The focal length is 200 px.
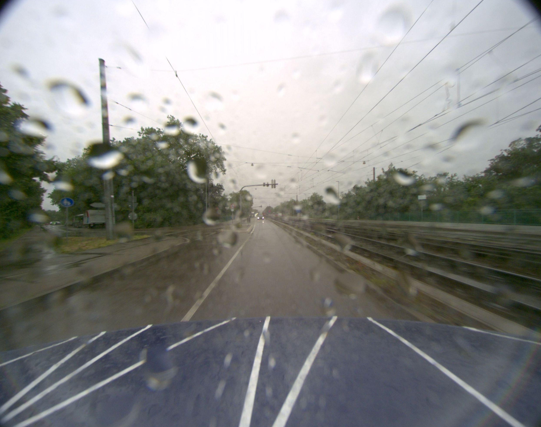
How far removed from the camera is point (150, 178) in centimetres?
3480

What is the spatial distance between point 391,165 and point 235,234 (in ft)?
116

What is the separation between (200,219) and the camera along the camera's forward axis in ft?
113

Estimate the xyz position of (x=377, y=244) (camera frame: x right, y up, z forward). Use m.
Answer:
(4.88, -1.41, 9.04)

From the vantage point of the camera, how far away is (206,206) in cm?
3881

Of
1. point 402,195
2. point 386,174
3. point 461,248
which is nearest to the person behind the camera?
point 461,248

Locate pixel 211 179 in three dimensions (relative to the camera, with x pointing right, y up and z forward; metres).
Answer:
(-12.31, 6.90, 40.65)

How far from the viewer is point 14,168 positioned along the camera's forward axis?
12021 mm

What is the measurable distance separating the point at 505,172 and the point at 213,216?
52411 mm

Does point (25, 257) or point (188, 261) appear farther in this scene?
point (25, 257)

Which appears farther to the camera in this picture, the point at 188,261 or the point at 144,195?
the point at 144,195

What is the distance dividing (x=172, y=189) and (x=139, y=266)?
94.6ft

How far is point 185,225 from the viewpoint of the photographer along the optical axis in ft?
107

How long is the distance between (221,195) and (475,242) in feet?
127

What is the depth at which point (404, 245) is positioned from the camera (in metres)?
9.29

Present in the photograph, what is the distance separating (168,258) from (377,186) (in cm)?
3919

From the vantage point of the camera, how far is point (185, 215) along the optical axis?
106ft

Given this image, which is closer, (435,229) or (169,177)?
(435,229)

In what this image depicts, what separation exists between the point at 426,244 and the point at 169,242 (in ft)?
44.3

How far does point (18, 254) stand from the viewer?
9640 mm

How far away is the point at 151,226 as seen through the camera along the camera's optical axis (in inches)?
1267

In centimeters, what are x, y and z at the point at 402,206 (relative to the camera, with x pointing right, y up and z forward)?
(2036, 110, 3072)

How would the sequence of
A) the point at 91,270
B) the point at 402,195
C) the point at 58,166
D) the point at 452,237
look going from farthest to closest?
the point at 402,195 > the point at 58,166 > the point at 452,237 > the point at 91,270
